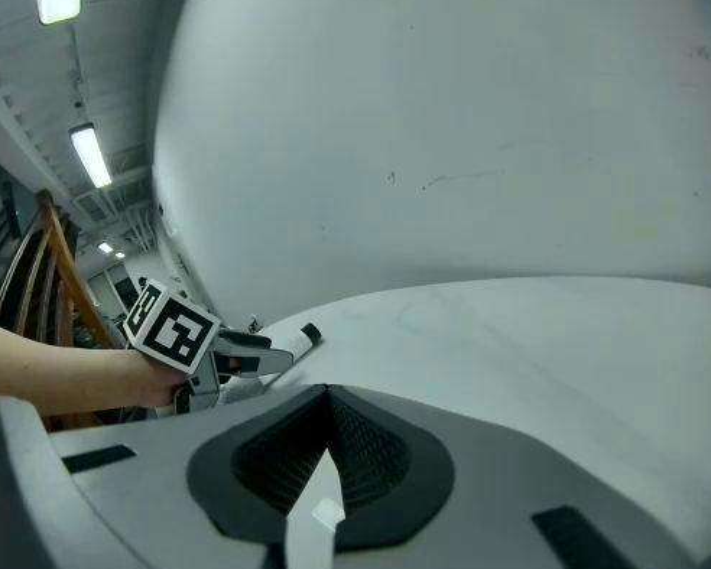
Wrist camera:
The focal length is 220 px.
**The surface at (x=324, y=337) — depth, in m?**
0.375

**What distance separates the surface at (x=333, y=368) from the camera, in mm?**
297

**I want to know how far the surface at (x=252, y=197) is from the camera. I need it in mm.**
728

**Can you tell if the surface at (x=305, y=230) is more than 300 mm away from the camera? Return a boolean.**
True

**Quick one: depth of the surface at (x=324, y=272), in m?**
0.671

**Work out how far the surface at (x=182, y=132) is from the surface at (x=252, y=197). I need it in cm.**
80.8

